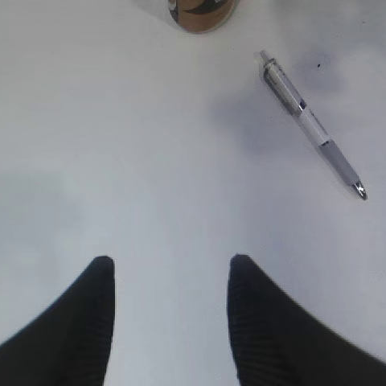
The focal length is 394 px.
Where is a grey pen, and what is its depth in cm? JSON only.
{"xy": [312, 124], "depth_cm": 32.6}
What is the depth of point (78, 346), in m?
0.077
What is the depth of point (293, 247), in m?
0.323
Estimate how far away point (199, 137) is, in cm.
34.0
